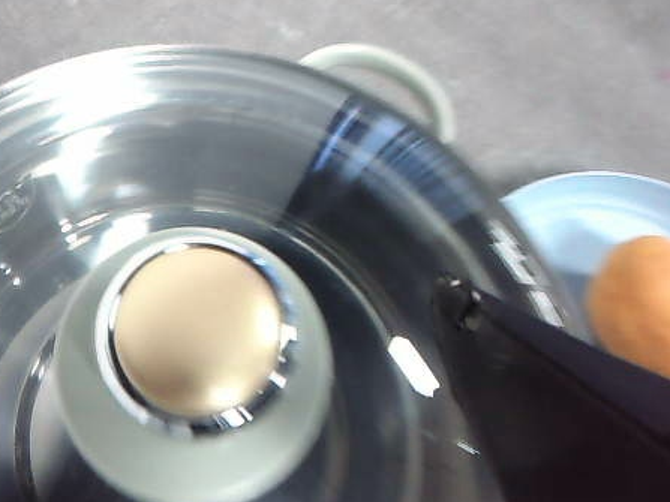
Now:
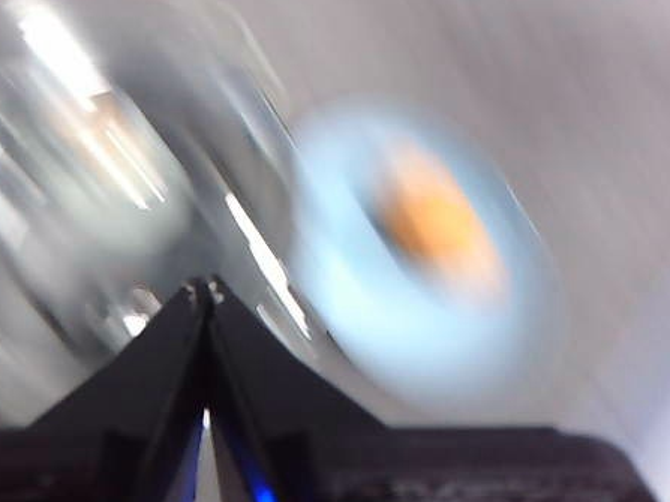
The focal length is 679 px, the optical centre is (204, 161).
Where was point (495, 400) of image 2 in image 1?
out of view
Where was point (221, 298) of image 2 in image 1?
on the gripper
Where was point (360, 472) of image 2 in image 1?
on the gripper
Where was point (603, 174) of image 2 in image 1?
out of view
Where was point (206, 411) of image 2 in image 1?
on the gripper
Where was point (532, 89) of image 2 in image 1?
out of view
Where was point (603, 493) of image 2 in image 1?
on the gripper
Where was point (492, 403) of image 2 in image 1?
out of view
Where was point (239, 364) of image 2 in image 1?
on the gripper
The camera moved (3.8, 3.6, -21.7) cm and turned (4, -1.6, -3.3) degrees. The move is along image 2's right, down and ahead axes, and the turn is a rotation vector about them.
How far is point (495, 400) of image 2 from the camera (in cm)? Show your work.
Match in image 1: out of view, so can't triangulate
Estimated depth ≈ 50.3 cm
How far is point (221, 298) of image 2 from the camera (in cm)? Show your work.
Match in image 1: it moves with the camera, so can't triangulate
Estimated depth ≈ 11.8 cm
